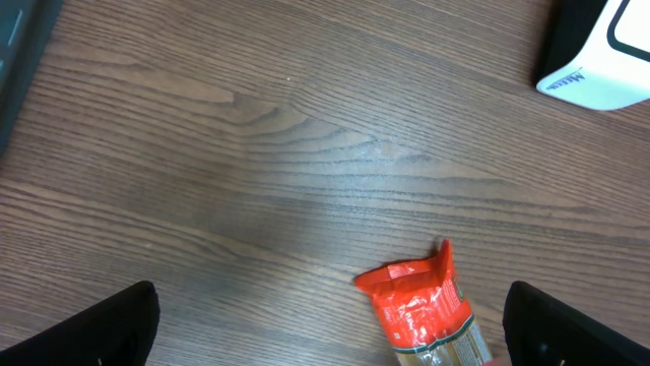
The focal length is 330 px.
### how far is it pixel (137, 270) to pixel (153, 320)
[cm] Roughly is fine.
22cm

### whats closer to the camera pixel (99, 196) or pixel (494, 81)
pixel (99, 196)

### Give an estimate of the distance between pixel (99, 196) and pixel (288, 120). [cm] Roughly is fine.
17cm

